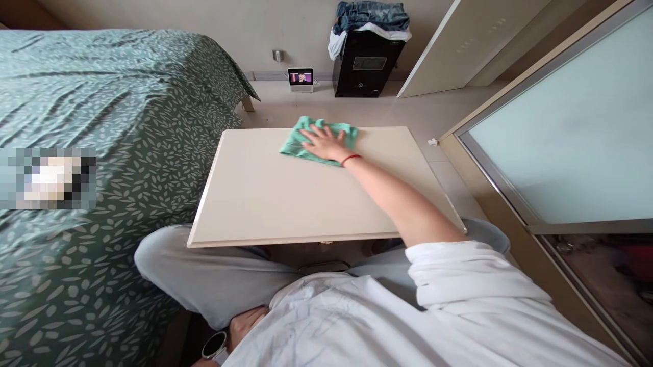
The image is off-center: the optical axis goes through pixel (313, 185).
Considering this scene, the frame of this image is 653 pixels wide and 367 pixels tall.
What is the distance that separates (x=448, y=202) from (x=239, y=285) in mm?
508

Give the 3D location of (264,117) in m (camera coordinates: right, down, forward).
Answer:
(-0.382, -0.704, 1.231)

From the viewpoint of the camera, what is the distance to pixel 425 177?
38.3 centimetres

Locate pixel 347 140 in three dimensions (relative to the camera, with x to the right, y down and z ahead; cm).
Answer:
(9.2, -16.1, 43.0)

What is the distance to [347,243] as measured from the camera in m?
0.898

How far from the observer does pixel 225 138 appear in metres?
0.430

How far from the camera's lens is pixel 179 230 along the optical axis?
1.075 feet

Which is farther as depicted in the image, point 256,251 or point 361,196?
point 256,251

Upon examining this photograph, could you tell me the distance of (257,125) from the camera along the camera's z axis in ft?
4.216

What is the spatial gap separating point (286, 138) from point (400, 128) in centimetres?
33.1

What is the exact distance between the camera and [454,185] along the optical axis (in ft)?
3.811

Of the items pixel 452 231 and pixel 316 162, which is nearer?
pixel 452 231

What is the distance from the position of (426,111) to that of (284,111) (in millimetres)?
1465

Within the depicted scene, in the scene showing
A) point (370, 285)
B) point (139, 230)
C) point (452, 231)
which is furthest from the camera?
point (139, 230)

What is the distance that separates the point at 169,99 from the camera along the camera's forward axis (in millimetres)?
511

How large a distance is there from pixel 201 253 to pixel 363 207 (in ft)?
1.184

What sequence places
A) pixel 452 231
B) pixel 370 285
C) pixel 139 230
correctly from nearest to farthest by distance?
pixel 452 231 < pixel 370 285 < pixel 139 230

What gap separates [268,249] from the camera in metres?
0.697

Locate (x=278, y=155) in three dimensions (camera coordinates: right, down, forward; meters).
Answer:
(-0.087, -0.098, 0.395)

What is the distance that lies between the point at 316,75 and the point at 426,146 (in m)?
1.314

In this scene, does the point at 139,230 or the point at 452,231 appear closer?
the point at 452,231

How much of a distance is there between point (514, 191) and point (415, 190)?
4.042ft

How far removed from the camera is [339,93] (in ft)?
4.456
